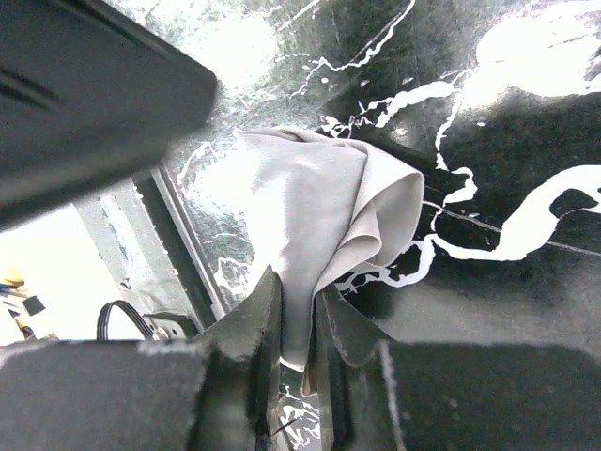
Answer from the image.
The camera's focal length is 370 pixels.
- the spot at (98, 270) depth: 35.1 centimeters
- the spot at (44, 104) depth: 6.5 centimeters
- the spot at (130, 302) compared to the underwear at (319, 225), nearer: The underwear at (319, 225)
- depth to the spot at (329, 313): 9.4 centimeters
